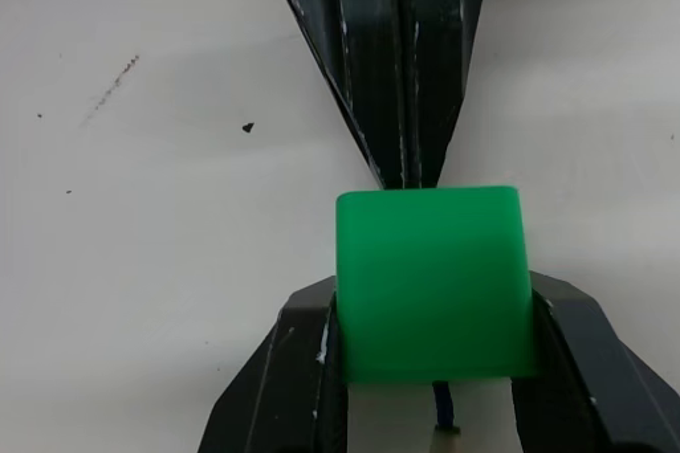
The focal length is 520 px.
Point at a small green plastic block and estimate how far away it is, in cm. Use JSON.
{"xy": [434, 294], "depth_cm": 7.5}
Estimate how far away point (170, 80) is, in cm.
11.4
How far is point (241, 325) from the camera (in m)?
0.099
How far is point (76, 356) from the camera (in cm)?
9.8
